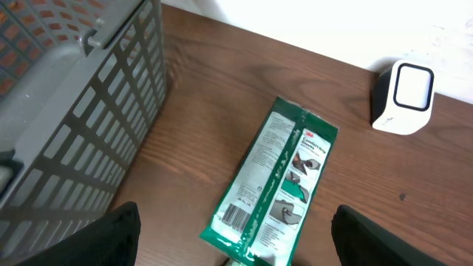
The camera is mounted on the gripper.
Tell the distance of the fingers tips to the long green packet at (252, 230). Use a full sentence.
The straight-line distance between the gripper tips and the long green packet is 287 mm.

What lateral and vertical jog brings the TCP onto the line toward the barcode? Use a full sentence.
Centering the claw on the barcode means moving it 4 mm to the left and 203 mm down.

Left or right of the claw is the grey basket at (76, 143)? Use a full sentence.
To grasp the grey basket, the jaws have to slide left.

From the fingertips, how far forward (along the gripper axis) is the grey basket? Use a full sentence.
Looking down the gripper's axis, the fingertips are behind the grey basket by 103 mm.

would 140 mm of forward travel leave the gripper short of the barcode
Yes or no?
yes

